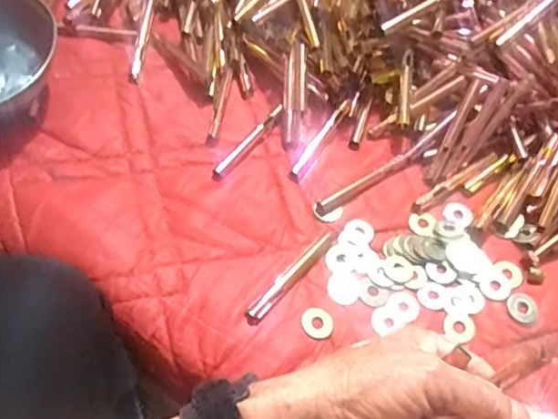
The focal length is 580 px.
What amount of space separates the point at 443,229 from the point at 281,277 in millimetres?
134

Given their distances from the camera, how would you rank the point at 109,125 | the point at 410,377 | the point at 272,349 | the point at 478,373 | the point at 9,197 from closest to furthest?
the point at 410,377, the point at 478,373, the point at 272,349, the point at 9,197, the point at 109,125

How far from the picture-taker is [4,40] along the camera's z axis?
48.1 cm

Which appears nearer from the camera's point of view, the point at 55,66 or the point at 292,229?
the point at 292,229

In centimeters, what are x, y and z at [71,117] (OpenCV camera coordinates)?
(-16.7, -7.4, 46.4)

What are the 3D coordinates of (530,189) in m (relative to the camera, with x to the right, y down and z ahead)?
(0.196, -0.015, 0.458)

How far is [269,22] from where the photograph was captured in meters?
0.506

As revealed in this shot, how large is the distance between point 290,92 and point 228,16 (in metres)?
0.093

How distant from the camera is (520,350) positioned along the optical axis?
405 millimetres

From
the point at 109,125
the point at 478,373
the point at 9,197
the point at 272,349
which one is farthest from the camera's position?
the point at 109,125

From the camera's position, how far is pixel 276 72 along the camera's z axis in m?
0.511

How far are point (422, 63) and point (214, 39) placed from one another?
18.5 centimetres

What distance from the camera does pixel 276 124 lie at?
49.1cm

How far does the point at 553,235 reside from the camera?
45.0 cm

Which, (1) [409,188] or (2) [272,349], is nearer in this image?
(2) [272,349]

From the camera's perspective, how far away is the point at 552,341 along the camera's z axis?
412 mm

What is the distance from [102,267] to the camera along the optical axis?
0.400 metres

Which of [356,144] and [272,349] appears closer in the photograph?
[272,349]

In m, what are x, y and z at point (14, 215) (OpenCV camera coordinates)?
(-0.190, 0.004, 0.412)

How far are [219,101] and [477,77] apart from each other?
21.4 centimetres

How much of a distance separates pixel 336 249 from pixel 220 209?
0.092 m

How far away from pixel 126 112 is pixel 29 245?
14.1cm

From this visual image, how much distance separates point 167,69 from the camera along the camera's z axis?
19.83 inches
